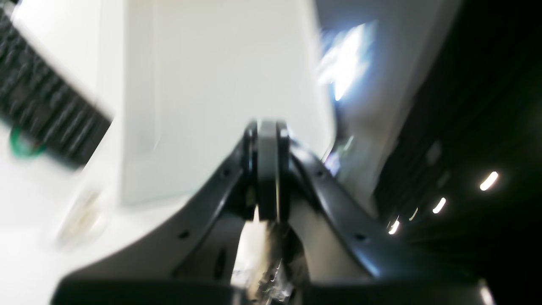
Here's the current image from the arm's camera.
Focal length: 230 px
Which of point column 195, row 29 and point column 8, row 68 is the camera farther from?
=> Point column 195, row 29, I'd say.
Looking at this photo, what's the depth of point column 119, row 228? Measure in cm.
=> Close to 47.5 cm.
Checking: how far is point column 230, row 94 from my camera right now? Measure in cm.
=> Maybe 47.6 cm.
